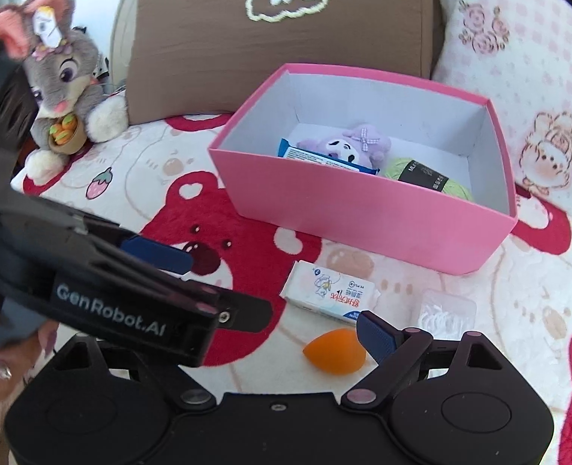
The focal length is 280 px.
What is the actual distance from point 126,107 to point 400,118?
0.54 m

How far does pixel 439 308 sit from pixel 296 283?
0.436ft

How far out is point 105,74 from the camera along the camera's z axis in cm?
97.6

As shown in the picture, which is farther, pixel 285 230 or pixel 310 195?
pixel 285 230

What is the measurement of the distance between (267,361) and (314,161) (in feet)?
0.70

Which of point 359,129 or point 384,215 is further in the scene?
point 359,129

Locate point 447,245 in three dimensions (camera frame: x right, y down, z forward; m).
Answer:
(0.141, 0.009, 0.216)

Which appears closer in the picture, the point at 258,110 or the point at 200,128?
the point at 258,110

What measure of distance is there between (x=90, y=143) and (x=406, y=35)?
2.175 feet

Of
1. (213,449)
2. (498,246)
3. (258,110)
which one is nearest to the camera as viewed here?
(213,449)

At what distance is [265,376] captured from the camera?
0.22 meters

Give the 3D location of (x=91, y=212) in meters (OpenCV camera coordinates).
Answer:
(-0.320, -0.039, 0.382)

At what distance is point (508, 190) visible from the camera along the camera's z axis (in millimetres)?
182

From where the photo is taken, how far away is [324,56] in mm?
322

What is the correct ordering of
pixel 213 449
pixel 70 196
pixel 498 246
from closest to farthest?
pixel 213 449
pixel 498 246
pixel 70 196

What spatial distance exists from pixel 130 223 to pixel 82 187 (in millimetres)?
206

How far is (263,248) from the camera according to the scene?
0.30 m

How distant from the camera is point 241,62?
0.38 m

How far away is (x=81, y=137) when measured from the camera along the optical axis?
465 millimetres

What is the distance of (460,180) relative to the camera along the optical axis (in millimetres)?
306

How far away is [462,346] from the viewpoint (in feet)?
0.24

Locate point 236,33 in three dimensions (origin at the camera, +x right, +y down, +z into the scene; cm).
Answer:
(-7.3, -31.2, 35.0)

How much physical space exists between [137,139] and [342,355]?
1.759ft
